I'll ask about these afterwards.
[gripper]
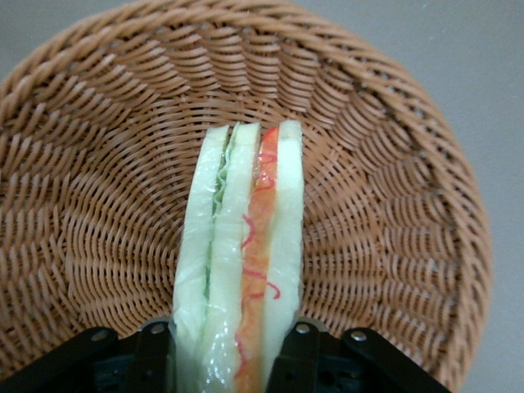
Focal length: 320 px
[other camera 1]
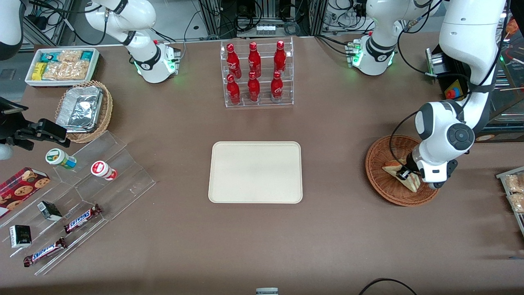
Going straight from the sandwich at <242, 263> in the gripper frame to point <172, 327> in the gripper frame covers 3.5cm.
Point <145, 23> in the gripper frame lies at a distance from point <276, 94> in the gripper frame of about 7.9cm.
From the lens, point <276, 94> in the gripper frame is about 19.0cm away.
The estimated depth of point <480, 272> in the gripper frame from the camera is 16.0cm.
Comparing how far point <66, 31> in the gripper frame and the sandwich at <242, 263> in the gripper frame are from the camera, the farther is point <66, 31> in the gripper frame.
